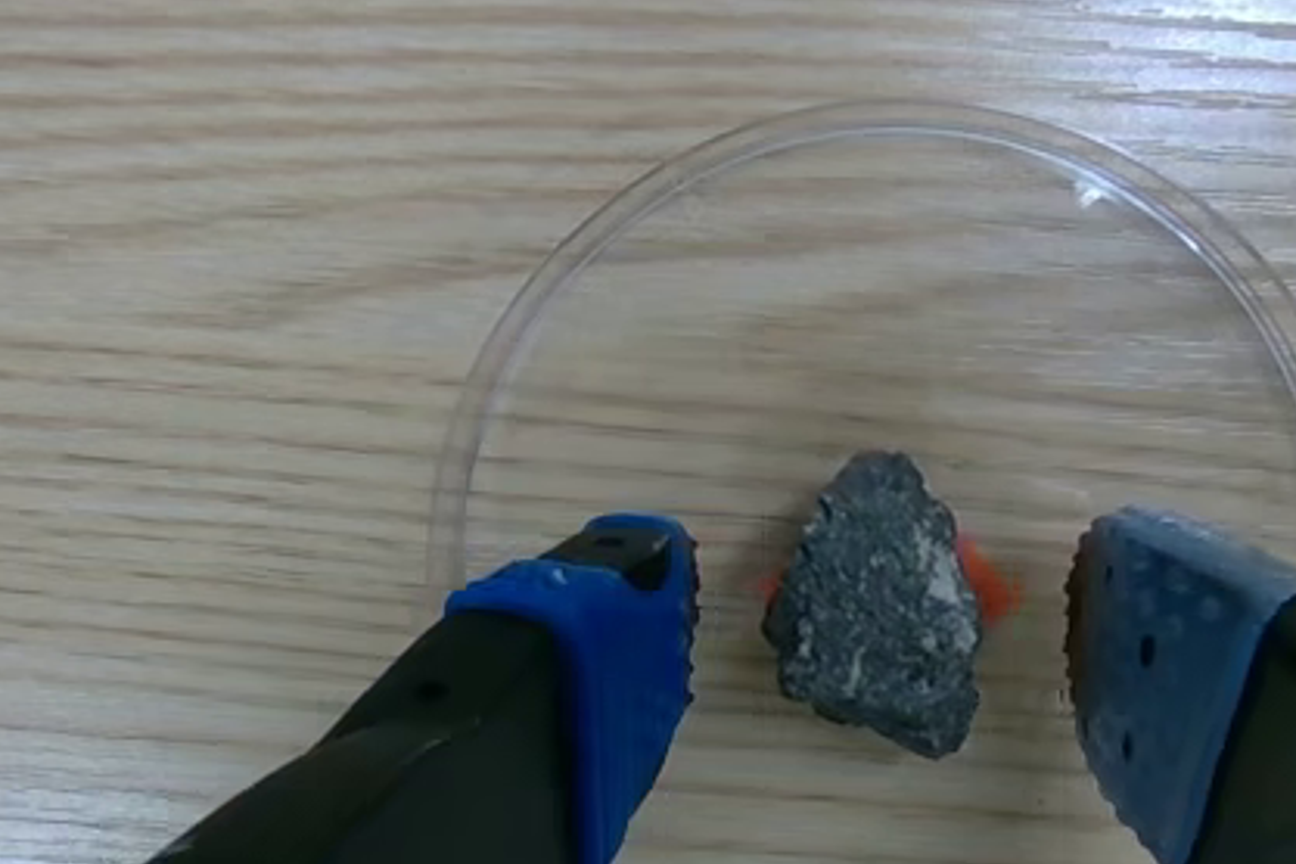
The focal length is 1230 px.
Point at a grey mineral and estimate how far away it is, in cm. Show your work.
Position in the image: (881, 607)
Edge pixels: (843, 722), (930, 493)
Size in the image = √((930 - 843)² + (722 - 493)²) = 245 px
Real size ≈ 2.2 cm
Depth = focal length × real size / size in the image = 1230 × 2.2 / 245 = 11.0 cm
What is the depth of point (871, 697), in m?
0.11
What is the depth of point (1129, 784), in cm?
12.5
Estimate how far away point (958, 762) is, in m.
0.13
